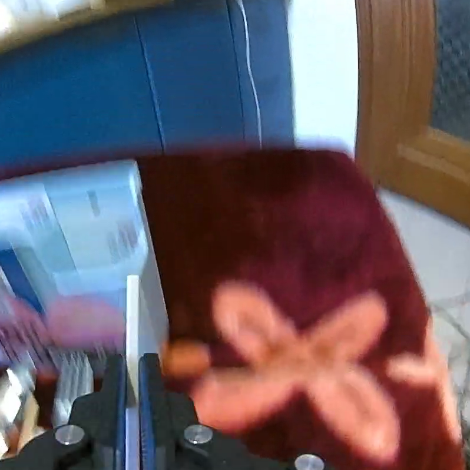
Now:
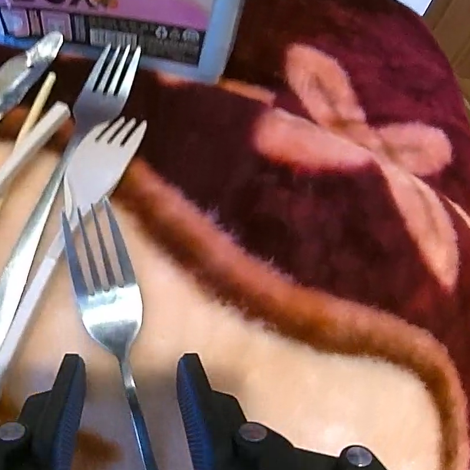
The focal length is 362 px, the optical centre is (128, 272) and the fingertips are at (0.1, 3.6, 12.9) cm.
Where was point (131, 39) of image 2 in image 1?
[79, 353]
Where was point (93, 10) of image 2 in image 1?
[45, 343]
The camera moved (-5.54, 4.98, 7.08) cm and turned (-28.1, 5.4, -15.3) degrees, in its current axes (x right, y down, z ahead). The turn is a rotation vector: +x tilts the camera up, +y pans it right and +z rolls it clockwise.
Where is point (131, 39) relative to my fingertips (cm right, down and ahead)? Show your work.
Same point in image 1: (79, 353)
Lens distortion: too large to triangulate
Depth by eye ≈ 16.4 cm
Right of the camera ≈ 0.1 cm
Down from the camera ≈ -12.4 cm
From the fingertips = (right, down, depth) − fingertips = (0.1, -12.4, 16.4) − (0.1, 3.6, 12.9) = (0.0, -16.0, 3.5) cm
Would the fingertips close on that exact spot? no
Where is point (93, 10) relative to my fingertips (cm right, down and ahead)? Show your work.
Same point in image 1: (45, 343)
Lens distortion: too large to triangulate
Depth by eye ≈ 15.0 cm
Right of the camera ≈ -1.8 cm
Down from the camera ≈ -13.5 cm
From the fingertips = (right, down, depth) − fingertips = (-1.8, -13.5, 15.0) − (0.1, 3.6, 12.9) = (-1.9, -17.1, 2.1) cm
Would the fingertips close on that exact spot? no
